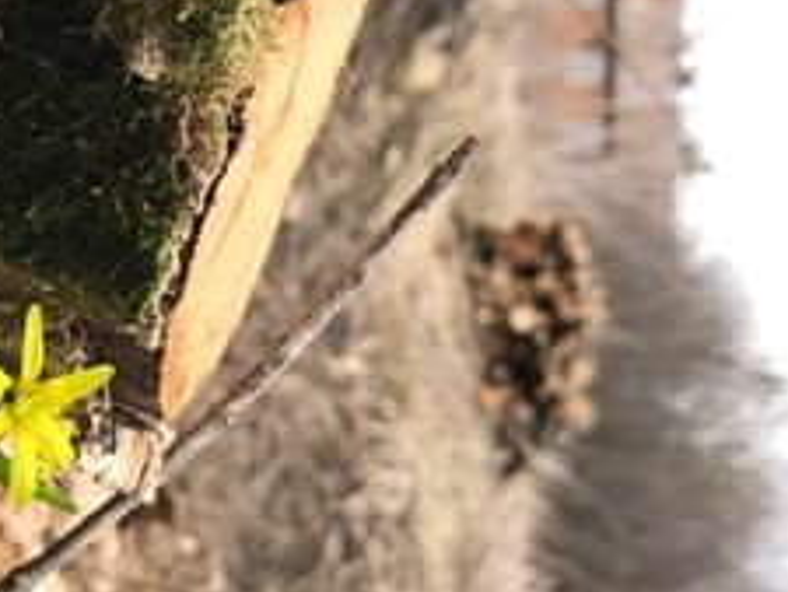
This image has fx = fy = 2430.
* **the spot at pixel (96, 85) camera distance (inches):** 14.5
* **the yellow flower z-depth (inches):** 14.6
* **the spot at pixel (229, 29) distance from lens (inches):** 14.3
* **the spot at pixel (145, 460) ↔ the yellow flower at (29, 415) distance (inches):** 1.4
